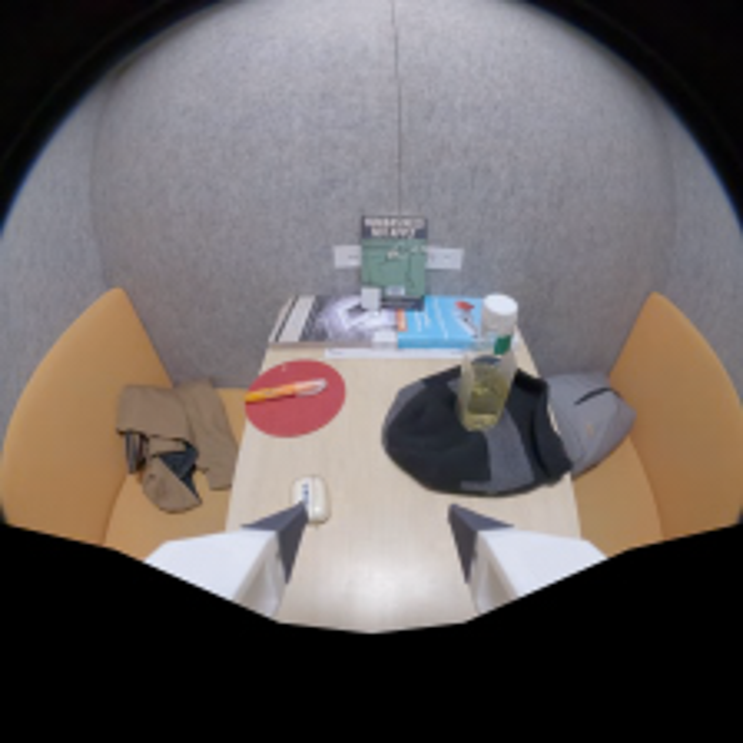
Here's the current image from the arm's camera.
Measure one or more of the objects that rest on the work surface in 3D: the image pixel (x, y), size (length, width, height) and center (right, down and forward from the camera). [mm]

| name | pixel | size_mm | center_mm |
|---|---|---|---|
| white computer mouse | [313, 492] | [54, 42, 25] | [-69, 156, 321] |

